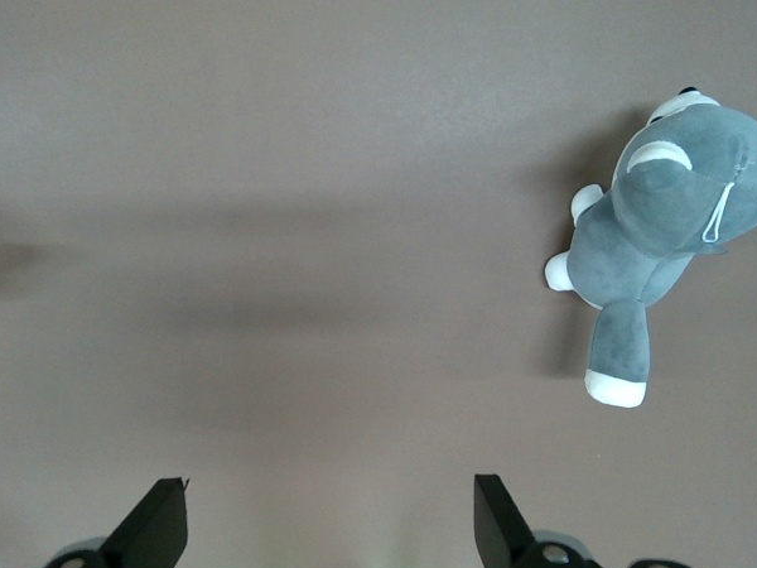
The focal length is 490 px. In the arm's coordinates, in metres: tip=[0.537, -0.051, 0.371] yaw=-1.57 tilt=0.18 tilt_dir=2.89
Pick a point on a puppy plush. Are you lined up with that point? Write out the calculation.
Puppy plush: pixel (685, 192)
Where the gripper would land: (364, 260)
Offset right in the image ≈ 0.240 m
Offset up in the image ≈ 0.080 m
Image right, in the arm's axes = (cos(yaw), sin(yaw)) = (cos(-1.57), sin(-1.57)) = (0.001, -1.000)
Image up, in the arm's axes = (-sin(yaw), cos(yaw)) = (1.000, 0.001)
Move = offset right * image right + offset up * image up = 0.240 * (0.001, -1.000) + 0.080 * (1.000, 0.001) = (0.080, -0.240) m
New position = tip + move = (0.537, -0.051) + (0.080, -0.240) = (0.617, -0.291) m
Length of the move = sqrt(0.080^2 + (-0.240)^2) = 0.253 m
Lined up (within 0.02 m)? 0.253 >= 0.02, so no
